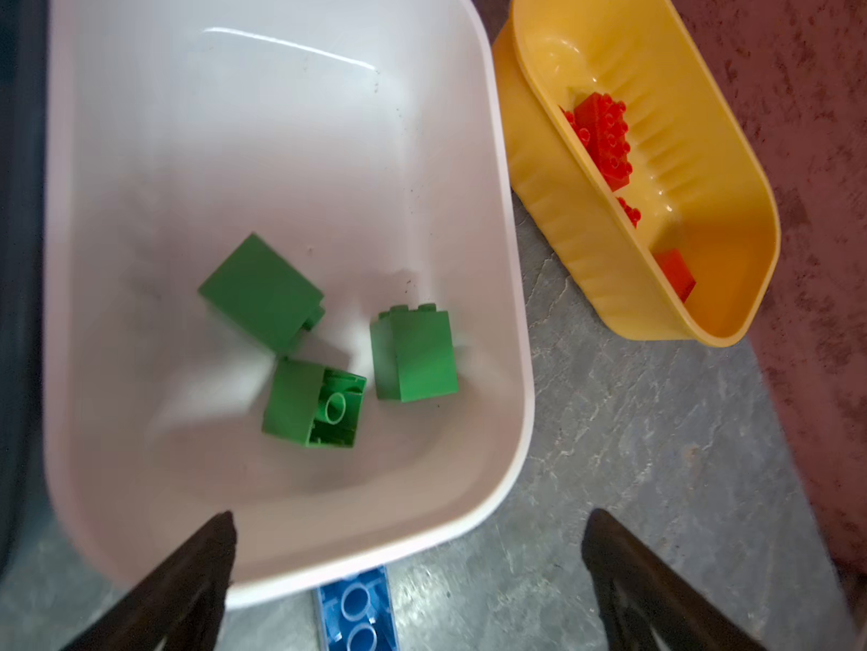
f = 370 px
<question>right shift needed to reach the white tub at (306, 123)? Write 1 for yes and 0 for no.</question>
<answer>0</answer>
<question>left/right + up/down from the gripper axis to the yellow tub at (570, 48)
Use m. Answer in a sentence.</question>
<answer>In the gripper's frame, pointing the fingers straight at the yellow tub at (570, 48) calls for a shift of 0.134 metres to the right and 0.140 metres up.</answer>
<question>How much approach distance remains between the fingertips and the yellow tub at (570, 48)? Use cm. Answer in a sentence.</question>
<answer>The forward offset of the yellow tub at (570, 48) from the gripper's fingertips along the tool axis is 29.3 centimetres.</answer>
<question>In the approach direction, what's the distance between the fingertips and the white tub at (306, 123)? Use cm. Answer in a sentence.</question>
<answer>The along-axis distance from the fingertips to the white tub at (306, 123) works out to 16.5 centimetres.</answer>
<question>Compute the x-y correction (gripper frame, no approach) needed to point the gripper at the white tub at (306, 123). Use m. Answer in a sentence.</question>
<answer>In gripper coordinates, pointing the fingers straight at the white tub at (306, 123) calls for a shift of 0.054 metres to the left and 0.089 metres up.</answer>
